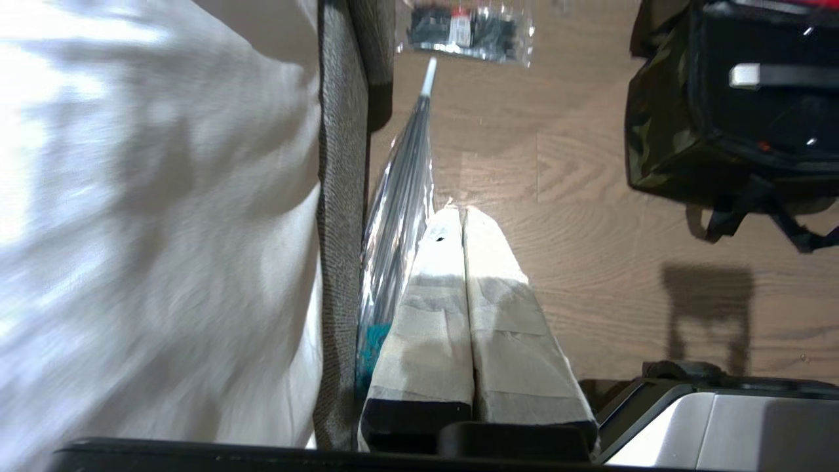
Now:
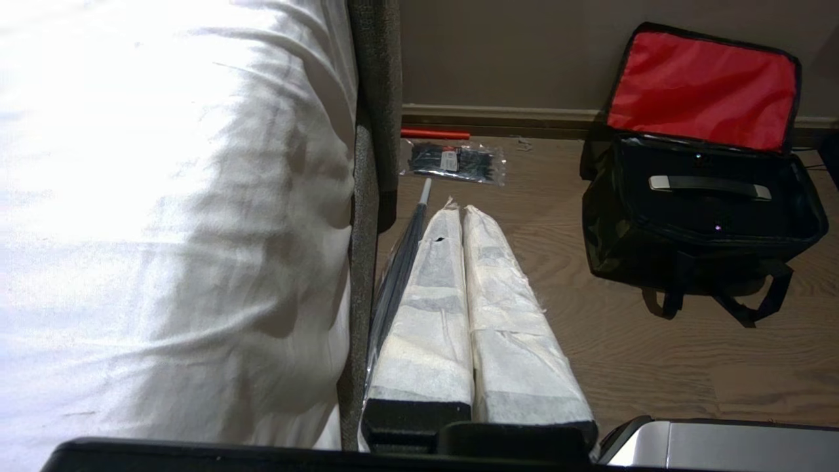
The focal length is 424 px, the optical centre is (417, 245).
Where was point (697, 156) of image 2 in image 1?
[806, 31]
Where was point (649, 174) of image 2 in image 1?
[734, 62]
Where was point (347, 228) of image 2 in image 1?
[313, 192]
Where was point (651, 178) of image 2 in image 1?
[736, 69]
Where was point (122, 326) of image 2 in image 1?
out of view
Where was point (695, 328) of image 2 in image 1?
[741, 253]
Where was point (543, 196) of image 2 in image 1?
[579, 82]
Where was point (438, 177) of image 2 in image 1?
[446, 56]
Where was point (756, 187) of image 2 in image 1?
out of view
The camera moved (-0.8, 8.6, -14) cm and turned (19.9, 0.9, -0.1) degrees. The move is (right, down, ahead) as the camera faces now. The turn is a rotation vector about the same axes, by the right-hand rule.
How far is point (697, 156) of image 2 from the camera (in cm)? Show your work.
Same point in image 1: (806, 31)
Lens distortion: small
Without the rotation = (806, 31) rotated by (-19.9, -0.9, 0.1) degrees = (756, 196)
Shift in x = 756 - 697 = 59 px
Pixels from centre = 756 - 417 = 339 px
Depth = (focal length * move right - pixels from centre * move ahead) / shift = (424 * (-0.8) - 339 * (-14)) / 59 = (-339.2 - (-4746)) / 59 = 4406.8 / 59 = 74.7 cm
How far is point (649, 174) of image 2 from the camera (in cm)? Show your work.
Same point in image 1: (734, 62)
Lens distortion: small
Without the rotation = (734, 62) rotated by (-19.9, -0.9, 0.1) degrees = (699, 221)
Shift in x = 699 - 649 = 50 px
Pixels from centre = 699 - 417 = 282 px
Depth = (focal length * move right - pixels from centre * move ahead) / shift = (424 * (-0.8) - 282 * (-14)) / 50 = (-339.2 - (-3948)) / 50 = 3608.8 / 50 = 72.2 cm
